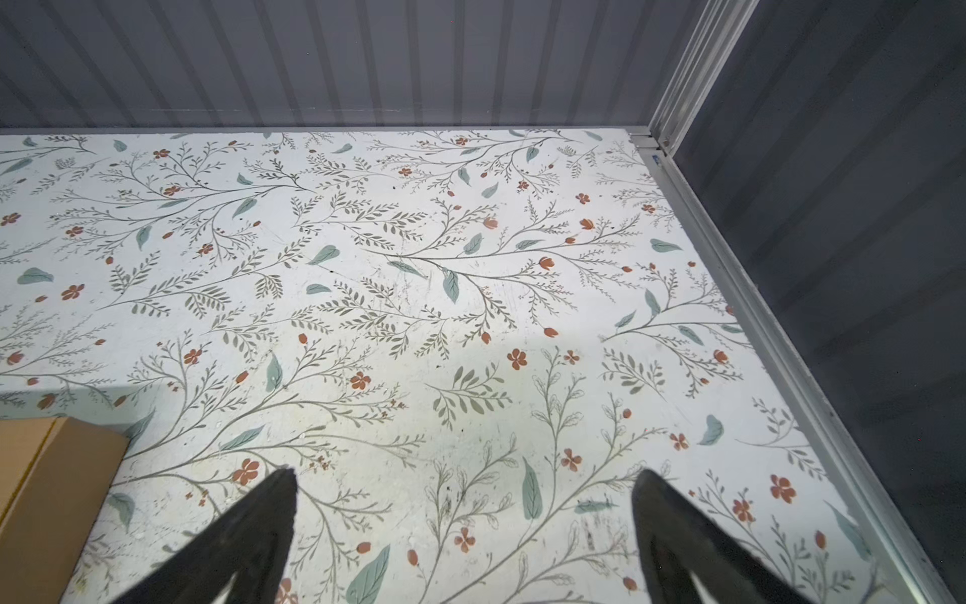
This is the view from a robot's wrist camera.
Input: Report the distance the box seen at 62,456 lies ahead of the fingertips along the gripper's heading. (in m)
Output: 0.08 m
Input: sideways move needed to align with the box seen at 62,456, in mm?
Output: left 232 mm
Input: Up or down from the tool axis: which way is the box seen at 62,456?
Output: down
